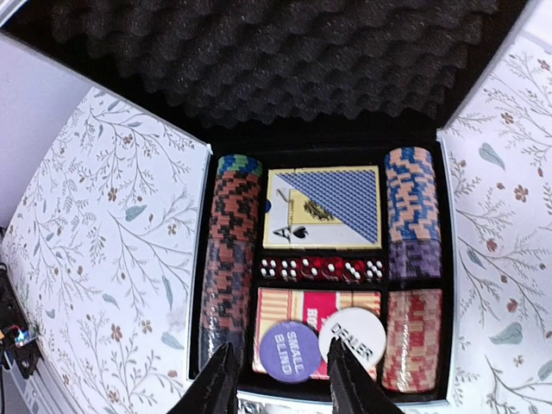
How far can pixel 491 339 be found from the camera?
0.18m

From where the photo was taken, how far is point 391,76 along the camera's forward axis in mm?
158

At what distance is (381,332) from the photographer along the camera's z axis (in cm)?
18.1

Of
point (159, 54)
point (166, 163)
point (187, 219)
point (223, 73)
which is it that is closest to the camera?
point (159, 54)

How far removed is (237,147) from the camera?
24.1 centimetres

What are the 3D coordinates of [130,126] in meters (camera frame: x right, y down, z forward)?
(-0.196, -0.105, 0.350)

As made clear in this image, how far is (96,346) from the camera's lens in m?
0.27

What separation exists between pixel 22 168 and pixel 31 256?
180 millimetres

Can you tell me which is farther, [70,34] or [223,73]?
[223,73]

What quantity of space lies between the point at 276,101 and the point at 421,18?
0.381 feet

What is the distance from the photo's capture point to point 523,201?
201 mm

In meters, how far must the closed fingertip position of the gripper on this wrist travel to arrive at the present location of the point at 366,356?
0.12

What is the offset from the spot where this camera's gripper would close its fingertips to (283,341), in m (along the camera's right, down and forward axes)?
(0.003, 0.046, 0.102)

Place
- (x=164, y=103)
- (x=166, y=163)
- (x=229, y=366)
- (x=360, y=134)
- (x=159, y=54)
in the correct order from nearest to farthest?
(x=229, y=366) < (x=159, y=54) < (x=164, y=103) < (x=360, y=134) < (x=166, y=163)

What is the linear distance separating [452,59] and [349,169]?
119 mm

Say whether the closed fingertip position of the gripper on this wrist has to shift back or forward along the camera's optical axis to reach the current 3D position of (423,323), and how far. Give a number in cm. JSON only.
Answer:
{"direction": "forward", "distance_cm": 7.0}

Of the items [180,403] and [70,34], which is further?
[70,34]

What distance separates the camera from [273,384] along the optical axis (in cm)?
18.7

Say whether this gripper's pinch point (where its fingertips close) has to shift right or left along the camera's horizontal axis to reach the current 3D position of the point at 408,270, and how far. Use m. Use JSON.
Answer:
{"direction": "right", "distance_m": 0.085}

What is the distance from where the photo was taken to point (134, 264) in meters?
0.28

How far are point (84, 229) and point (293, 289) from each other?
0.28 meters

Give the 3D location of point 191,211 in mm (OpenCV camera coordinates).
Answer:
(-85, 6, 283)

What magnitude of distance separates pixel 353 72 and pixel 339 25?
4.7 cm

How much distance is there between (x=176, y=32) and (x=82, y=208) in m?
0.31

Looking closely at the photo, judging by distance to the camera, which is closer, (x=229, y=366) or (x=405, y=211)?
(x=229, y=366)

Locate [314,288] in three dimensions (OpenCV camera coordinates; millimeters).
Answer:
(28, 62, 214)

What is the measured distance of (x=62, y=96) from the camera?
414 millimetres
